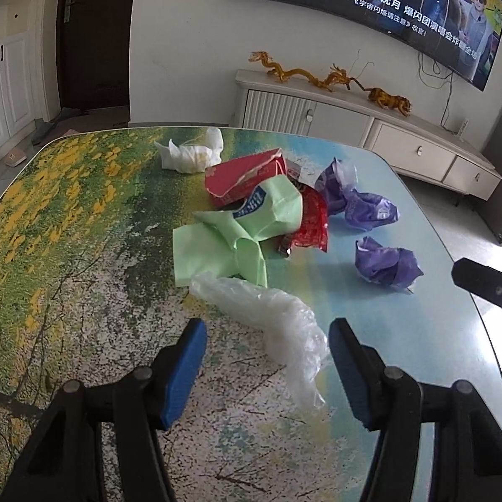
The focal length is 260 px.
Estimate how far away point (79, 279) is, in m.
0.158
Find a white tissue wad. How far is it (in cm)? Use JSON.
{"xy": [184, 158], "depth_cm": 24.0}
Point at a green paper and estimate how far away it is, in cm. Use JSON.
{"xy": [221, 245], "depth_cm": 17.1}
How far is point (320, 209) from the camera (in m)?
0.213
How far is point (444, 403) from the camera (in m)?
0.060
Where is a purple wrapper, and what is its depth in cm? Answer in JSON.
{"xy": [389, 266], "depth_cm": 18.4}
